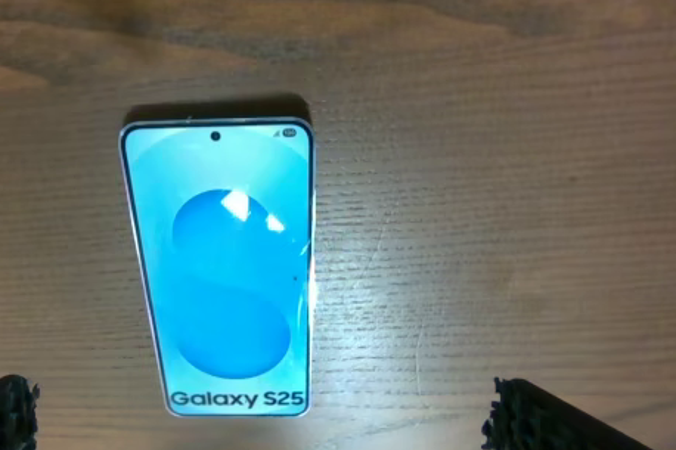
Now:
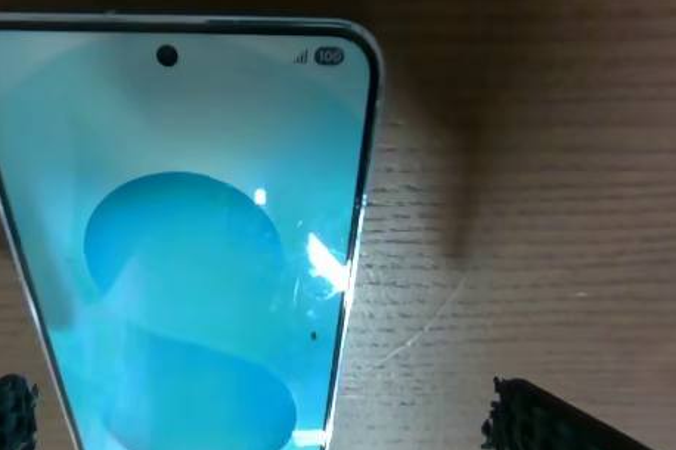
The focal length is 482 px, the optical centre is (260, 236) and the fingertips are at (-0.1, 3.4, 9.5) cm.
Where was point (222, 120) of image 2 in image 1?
[242, 165]
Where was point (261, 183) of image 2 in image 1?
[261, 193]
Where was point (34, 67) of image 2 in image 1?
[154, 144]
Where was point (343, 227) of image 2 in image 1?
[304, 216]
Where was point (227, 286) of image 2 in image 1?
[247, 251]
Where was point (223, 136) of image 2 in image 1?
[243, 172]
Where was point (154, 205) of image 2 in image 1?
[209, 208]
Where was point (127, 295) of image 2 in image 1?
[193, 258]
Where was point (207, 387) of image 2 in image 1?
[238, 315]
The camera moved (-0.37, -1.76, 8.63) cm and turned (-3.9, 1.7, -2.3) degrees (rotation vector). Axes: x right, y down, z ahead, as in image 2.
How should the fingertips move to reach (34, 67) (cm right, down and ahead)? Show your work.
Same point in image 1: (154, 144)
Lens distortion: small
Corrected for the turn = (154, 144) rotated by (3.9, -1.7, 2.3) degrees = (142, 104)
Shift in x = 142 - 34 = 108 px
Pixels from centre = 142 - 260 = -118 px
Depth = (focal length · move right - pixels from centre · move ahead) / shift = (482 · (-0.37) - (-118) · 8.63) / 108 = (-178.34 - (-1018.34)) / 108 = 840 / 108 = 7.8 cm
Right of the camera = (x - centre x) · depth / focal length = (34 - 260) · 7.8 / 482 = -3.7 cm
Down from the camera = (y - centre y) · depth / focal length = (67 - 236) · 7.8 / 482 = -2.7 cm
From the fingertips = (right, down, depth) - fingertips = (-3.7, -2.7, 7.8) - (-0.1, 3.4, 9.5) = (-3.6, -6.1, -1.7) cm
Would closing now pinch that exact spot? no
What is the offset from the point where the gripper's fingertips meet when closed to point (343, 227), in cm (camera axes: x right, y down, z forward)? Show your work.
Same point in image 1: (304, 216)
Lens distortion: small
Corrected for the turn = (304, 216) rotated by (3.9, -1.7, 2.3) degrees = (291, 185)
Shift in x = 291 - 343 = -52 px
Pixels from centre = 291 - 260 = 31 px
Depth = (focal length · move right - pixels from centre · move ahead) / shift = (482 · (-0.37) - 31 · 8.63) / (-52) = (-178.34 - 267.53) / (-52) = -445.87 / (-52) = 8.6 cm
Right of the camera = (x - centre x) · depth / focal length = (343 - 260) · 8.6 / 482 = 1.5 cm
Down from the camera = (y - centre y) · depth / focal length = (227 - 236) · 8.6 / 482 = -0.2 cm
From the fingertips = (right, down, depth) - fingertips = (1.5, -0.2, 8.6) - (-0.1, 3.4, 9.5) = (1.6, -3.6, -0.9) cm
Would closing now pinch that exact spot? no
